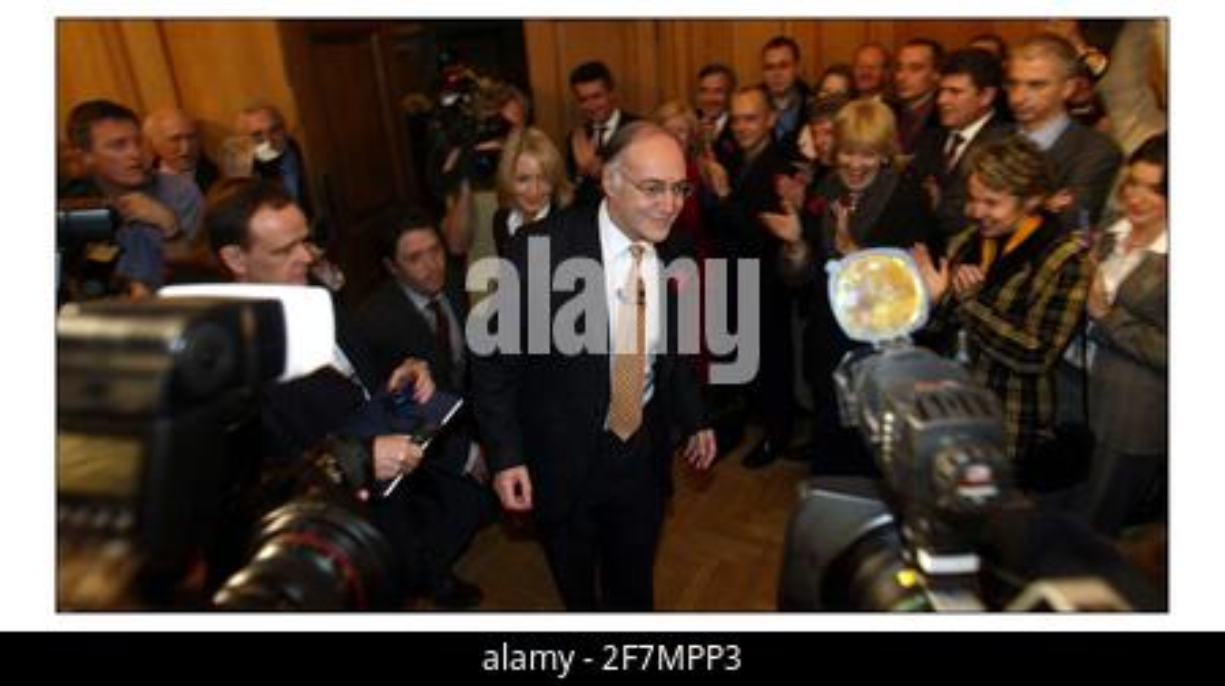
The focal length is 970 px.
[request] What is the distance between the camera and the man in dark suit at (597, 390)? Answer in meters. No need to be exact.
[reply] Depth: 2.16 meters.
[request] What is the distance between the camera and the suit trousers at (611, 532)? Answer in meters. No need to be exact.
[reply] Depth: 2.37 meters.
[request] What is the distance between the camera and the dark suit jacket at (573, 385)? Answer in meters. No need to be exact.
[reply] Depth: 2.17 meters.
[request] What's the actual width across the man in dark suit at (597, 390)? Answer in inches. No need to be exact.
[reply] Maybe 20 inches.
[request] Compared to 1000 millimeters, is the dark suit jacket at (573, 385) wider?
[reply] No
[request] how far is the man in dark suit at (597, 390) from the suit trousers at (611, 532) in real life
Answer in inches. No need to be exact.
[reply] Best guess: 16 inches.
